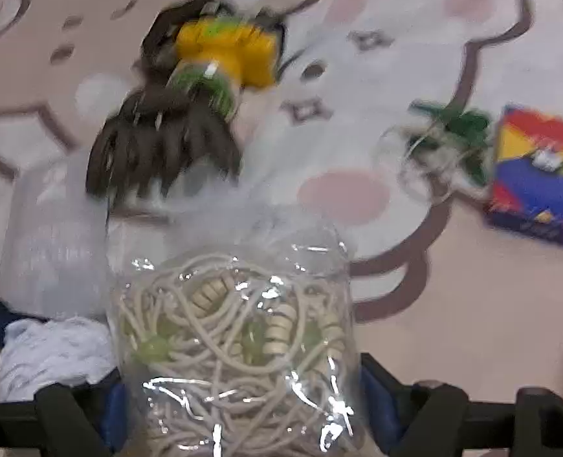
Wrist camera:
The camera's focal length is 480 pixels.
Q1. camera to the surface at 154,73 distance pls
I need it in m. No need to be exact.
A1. approx. 0.36 m

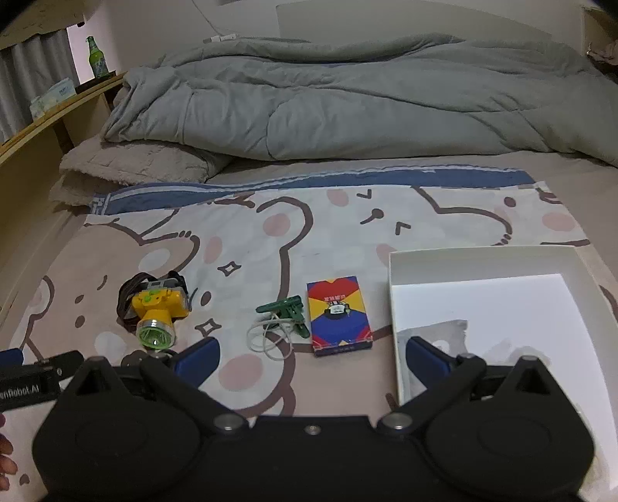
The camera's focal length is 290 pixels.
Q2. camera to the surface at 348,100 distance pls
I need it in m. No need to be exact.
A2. approx. 0.56 m

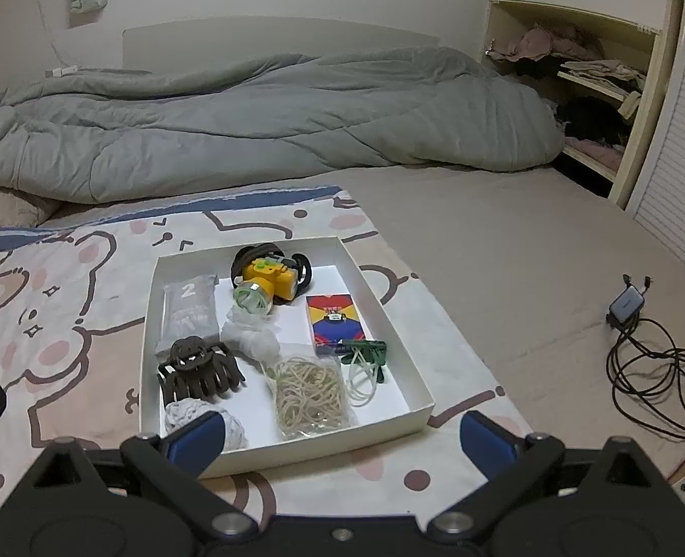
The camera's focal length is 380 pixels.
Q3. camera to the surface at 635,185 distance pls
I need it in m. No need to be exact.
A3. approx. 0.89 m

